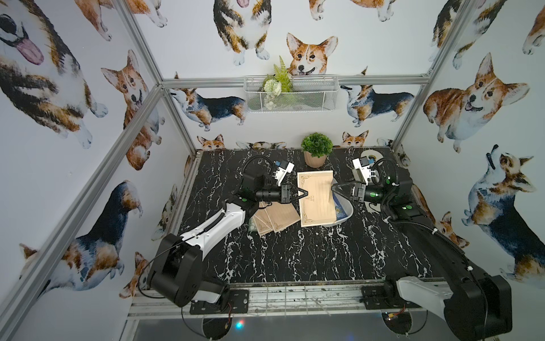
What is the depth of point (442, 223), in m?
0.920
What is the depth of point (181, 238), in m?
0.461
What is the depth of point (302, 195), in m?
0.732
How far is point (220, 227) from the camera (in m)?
0.520
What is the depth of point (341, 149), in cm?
126.0
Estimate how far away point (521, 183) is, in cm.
61.5
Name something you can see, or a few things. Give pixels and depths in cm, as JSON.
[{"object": "artificial fern and flower", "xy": [273, 86], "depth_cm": 83.7}]
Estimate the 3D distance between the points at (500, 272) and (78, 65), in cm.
138.2
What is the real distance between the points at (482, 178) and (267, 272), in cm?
84.2
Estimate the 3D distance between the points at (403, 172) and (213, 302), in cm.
66.6
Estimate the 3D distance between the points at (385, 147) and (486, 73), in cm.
59.6
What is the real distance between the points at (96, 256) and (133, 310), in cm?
28.2
